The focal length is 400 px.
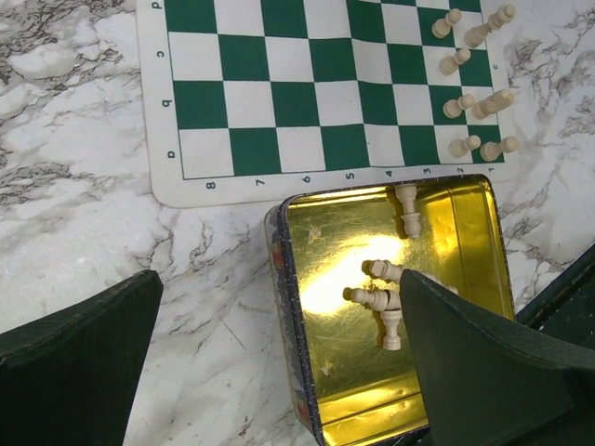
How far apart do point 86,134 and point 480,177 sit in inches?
11.25

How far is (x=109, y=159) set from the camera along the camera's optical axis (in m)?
0.277

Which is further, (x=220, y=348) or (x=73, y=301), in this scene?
(x=220, y=348)

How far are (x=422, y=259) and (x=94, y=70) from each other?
290 millimetres

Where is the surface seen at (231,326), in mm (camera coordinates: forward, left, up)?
(292, 48, -75)

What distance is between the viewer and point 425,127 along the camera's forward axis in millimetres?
358

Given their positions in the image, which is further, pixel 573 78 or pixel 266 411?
pixel 573 78

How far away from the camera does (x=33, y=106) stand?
267mm

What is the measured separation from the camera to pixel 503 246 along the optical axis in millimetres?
306

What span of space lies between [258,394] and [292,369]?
0.107 feet

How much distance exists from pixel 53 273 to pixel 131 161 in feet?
0.295

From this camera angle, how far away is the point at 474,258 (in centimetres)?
33.5

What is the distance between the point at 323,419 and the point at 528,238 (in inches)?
10.10

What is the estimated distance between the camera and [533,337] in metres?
0.083

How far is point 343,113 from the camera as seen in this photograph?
0.334 metres

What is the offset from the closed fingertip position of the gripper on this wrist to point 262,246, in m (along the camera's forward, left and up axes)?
(0.155, 0.020, 0.003)

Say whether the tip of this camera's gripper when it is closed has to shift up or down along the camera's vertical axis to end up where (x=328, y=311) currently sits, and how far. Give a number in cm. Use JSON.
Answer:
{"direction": "down", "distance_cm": 4.8}

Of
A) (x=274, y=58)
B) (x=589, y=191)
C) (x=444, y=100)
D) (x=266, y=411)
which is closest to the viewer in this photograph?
(x=266, y=411)

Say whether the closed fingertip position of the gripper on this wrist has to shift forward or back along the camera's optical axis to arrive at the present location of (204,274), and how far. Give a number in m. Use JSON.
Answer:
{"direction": "forward", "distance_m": 0.141}

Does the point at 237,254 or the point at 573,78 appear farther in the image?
the point at 573,78

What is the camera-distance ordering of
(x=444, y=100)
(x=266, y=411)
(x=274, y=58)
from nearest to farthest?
(x=266, y=411), (x=274, y=58), (x=444, y=100)

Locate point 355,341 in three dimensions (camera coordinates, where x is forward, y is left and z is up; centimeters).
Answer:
(31.5, -4.6, -9.3)

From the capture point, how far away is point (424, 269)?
0.340 m

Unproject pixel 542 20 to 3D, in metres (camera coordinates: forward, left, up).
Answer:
(0.417, -0.255, 0.211)

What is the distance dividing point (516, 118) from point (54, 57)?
399mm

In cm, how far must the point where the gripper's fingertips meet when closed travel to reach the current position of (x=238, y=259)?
15.4

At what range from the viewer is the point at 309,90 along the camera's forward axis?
327 millimetres
